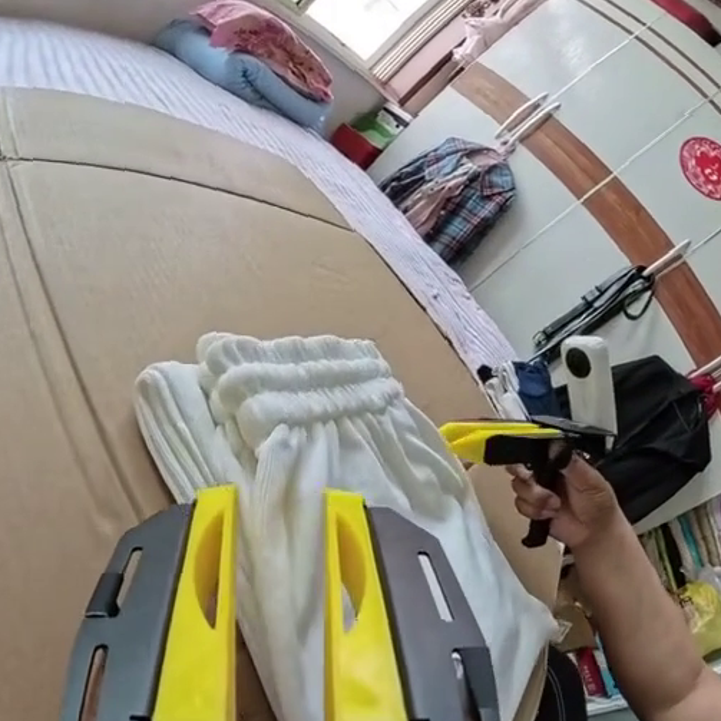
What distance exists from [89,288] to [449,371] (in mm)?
690

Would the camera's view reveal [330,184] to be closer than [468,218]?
Yes

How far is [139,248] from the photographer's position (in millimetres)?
411

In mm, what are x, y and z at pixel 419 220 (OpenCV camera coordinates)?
(387, -894, 2588)

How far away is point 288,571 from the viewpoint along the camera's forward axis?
211 millimetres

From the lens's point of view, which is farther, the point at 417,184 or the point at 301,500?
the point at 417,184

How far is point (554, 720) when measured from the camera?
44.5 centimetres

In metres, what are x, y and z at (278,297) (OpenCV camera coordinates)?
(-0.106, -0.087, 0.545)

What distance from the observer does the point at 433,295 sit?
1347 millimetres

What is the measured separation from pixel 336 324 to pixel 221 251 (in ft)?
0.634

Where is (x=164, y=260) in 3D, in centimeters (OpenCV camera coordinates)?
(-21.2, -12.5, 42.6)

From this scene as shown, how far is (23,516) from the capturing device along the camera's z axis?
162 mm

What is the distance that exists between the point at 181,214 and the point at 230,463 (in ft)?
1.399

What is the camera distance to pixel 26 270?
282 millimetres

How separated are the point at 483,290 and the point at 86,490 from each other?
108.56 inches

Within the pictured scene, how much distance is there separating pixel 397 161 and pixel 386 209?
4.749 feet

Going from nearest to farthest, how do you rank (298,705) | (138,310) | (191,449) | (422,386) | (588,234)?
(298,705)
(191,449)
(138,310)
(422,386)
(588,234)

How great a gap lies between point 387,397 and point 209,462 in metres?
0.202

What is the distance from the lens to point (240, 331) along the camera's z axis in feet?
1.416

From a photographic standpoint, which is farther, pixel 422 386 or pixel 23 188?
pixel 422 386

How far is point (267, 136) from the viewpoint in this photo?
4.368ft

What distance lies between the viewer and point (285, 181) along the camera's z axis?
0.970m

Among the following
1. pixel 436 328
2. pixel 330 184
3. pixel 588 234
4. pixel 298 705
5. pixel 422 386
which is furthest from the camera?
pixel 588 234
